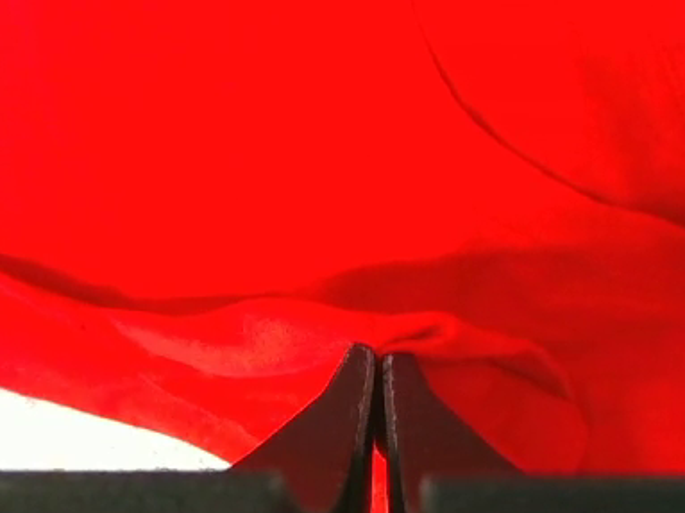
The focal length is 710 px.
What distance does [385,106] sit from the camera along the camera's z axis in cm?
21.6

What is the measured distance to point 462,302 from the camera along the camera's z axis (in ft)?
0.719

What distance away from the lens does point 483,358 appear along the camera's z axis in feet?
0.646

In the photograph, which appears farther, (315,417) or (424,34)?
(424,34)

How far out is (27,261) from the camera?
336 mm

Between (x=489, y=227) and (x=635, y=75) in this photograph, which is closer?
(x=635, y=75)

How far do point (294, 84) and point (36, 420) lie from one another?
0.806 ft

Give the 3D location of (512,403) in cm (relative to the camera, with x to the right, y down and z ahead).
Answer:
(5.0, 4.3, 20.2)

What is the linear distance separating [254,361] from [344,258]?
5.4cm

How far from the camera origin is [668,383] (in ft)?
0.612

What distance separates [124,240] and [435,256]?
142 mm

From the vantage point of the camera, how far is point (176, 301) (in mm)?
290

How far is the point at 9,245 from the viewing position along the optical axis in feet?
1.121

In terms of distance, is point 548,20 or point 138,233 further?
point 138,233

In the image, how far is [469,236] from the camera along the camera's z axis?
21.4 centimetres

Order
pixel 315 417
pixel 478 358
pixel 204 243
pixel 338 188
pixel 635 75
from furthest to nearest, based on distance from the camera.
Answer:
pixel 204 243, pixel 338 188, pixel 478 358, pixel 635 75, pixel 315 417

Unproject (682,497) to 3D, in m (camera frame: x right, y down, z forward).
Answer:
(0.016, 0.011, 0.032)

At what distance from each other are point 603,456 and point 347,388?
4.95 inches

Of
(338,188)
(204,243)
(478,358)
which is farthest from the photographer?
(204,243)

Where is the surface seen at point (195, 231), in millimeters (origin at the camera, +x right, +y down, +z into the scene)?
(-56, -10, 274)

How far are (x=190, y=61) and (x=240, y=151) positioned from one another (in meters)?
0.037

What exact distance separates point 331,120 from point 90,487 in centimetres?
20.0

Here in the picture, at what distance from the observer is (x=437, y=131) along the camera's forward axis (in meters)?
0.209
